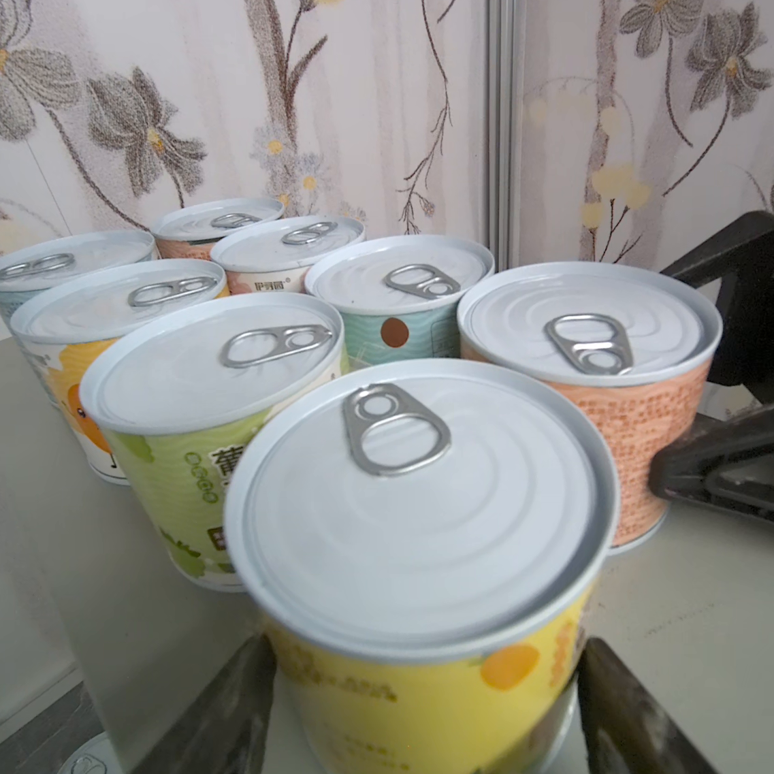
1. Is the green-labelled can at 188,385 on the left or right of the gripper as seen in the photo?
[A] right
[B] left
B
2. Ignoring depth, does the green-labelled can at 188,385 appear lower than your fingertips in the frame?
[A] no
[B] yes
A
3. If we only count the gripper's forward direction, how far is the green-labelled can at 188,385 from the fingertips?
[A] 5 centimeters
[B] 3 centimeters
A
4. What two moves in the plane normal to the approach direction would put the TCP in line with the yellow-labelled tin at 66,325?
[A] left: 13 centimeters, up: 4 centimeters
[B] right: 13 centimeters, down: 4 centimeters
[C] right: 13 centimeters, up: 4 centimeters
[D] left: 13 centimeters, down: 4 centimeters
A
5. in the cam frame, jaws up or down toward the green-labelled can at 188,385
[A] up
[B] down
A
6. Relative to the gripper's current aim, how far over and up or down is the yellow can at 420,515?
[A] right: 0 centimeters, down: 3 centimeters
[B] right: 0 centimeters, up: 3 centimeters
B
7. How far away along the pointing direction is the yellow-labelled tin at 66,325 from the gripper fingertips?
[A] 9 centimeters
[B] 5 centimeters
A
